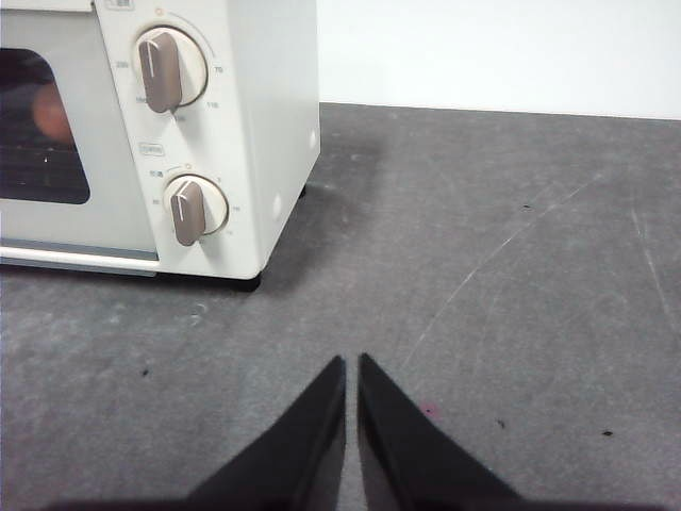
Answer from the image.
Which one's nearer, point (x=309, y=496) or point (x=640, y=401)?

point (x=309, y=496)

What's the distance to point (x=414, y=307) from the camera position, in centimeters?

32.1

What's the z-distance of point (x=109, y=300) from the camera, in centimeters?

31.9

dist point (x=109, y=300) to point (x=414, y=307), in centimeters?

20.3

